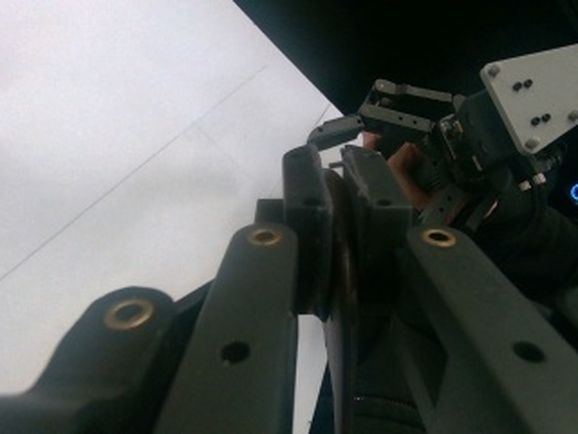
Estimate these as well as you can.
The front-to-back separation from the spot at (33, 214) back to the spot at (118, 111) is 0.075 meters.
Measured from the camera, the closer of the spot at (58, 268) and the spot at (298, 225) is the spot at (298, 225).
The spot at (96, 116) has a depth from the camera of 0.279 meters.
From the viewpoint of this photo, the spot at (421, 389) is 0.075 meters away.
In this image, the depth of the spot at (394, 136) is roughly 0.263 meters.
